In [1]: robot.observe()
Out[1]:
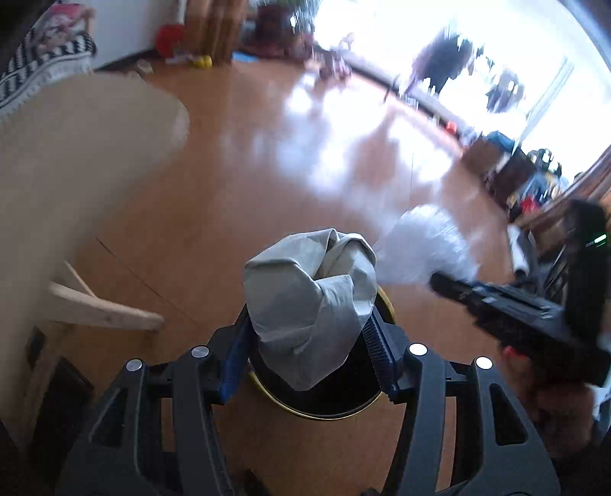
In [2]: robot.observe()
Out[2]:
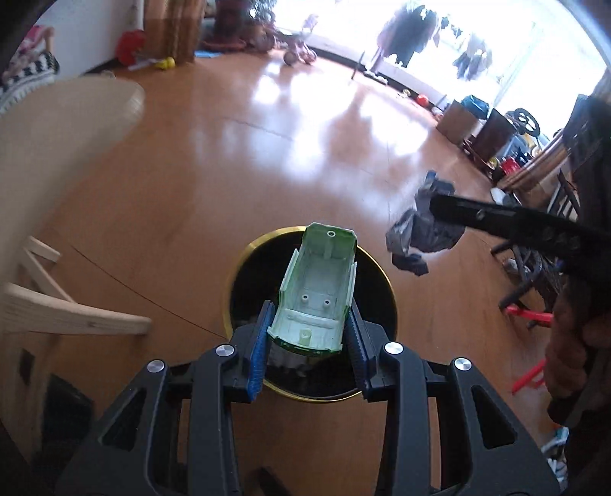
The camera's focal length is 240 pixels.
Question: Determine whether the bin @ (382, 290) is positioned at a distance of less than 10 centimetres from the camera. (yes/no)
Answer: No

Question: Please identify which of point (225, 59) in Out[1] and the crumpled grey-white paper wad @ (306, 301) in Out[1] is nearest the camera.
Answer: The crumpled grey-white paper wad @ (306, 301) in Out[1]

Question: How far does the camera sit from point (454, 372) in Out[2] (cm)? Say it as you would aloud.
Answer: Six centimetres

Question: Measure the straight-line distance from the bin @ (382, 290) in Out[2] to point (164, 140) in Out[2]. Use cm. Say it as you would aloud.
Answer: Eighty-nine centimetres

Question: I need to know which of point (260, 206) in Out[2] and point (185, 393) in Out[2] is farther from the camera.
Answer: Point (260, 206) in Out[2]

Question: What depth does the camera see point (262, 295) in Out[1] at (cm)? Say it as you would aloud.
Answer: Nine centimetres

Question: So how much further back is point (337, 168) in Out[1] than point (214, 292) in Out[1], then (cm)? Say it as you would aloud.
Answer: Forty-four centimetres

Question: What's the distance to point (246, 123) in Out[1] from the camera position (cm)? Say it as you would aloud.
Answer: Ninety-five centimetres

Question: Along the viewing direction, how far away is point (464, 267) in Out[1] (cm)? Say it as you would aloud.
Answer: Seventeen centimetres

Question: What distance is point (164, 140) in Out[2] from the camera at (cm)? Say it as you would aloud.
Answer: Seventy-one centimetres

